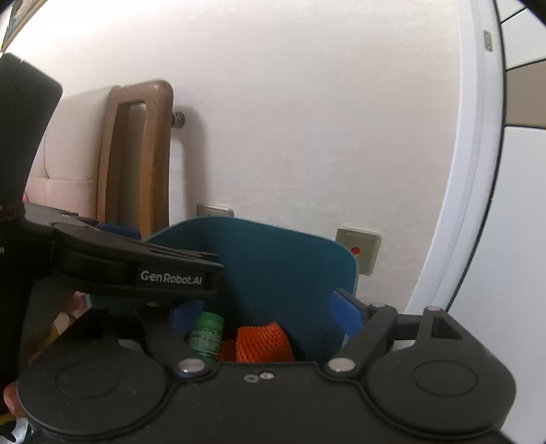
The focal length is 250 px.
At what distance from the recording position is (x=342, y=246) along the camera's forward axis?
0.281 m

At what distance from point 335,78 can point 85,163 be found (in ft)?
1.741

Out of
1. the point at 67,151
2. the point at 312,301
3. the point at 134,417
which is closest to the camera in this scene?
the point at 134,417

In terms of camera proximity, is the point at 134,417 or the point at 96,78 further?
the point at 96,78

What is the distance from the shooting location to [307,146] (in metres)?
0.422

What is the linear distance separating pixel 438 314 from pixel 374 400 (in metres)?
0.059

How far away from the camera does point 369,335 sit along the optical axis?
6.9 centimetres

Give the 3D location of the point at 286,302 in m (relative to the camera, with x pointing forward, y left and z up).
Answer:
(0.360, -0.031, -0.100)

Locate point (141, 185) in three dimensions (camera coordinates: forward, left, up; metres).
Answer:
(0.421, 0.232, 0.090)

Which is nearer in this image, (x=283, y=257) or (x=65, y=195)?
(x=283, y=257)

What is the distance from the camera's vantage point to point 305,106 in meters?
0.393

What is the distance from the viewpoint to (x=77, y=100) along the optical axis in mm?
402

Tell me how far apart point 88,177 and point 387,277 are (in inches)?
26.68

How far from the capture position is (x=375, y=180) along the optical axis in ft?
1.359

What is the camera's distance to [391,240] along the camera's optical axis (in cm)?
44.7

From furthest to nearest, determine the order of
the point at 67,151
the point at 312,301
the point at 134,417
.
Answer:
the point at 67,151 → the point at 312,301 → the point at 134,417

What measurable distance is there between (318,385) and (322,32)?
0.482 meters

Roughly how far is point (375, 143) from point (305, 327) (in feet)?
1.066

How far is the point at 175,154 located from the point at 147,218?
0.149 m

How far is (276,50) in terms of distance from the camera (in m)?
0.359

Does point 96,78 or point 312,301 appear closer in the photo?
point 312,301

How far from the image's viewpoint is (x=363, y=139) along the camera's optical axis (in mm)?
392

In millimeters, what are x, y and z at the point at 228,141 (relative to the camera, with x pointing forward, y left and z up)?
(452, 71, 175)
